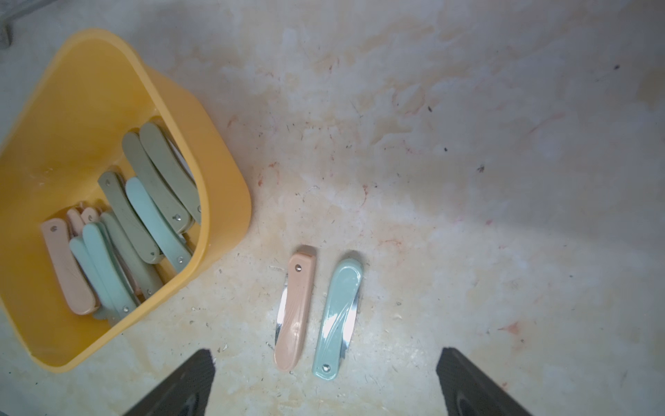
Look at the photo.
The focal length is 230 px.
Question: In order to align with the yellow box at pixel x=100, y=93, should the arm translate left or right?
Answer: Left

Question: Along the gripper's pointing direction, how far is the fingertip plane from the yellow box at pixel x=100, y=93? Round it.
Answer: 0.13 m

